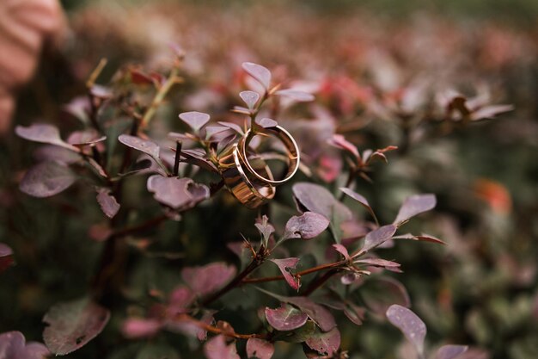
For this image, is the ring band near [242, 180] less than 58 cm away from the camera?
yes
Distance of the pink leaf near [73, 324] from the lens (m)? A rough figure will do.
0.28 m.
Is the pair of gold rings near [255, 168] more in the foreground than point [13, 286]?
yes
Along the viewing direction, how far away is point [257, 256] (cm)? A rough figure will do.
It's 25 cm away.
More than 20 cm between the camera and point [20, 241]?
yes
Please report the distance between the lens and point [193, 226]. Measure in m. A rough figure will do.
Maybe 0.33 m.
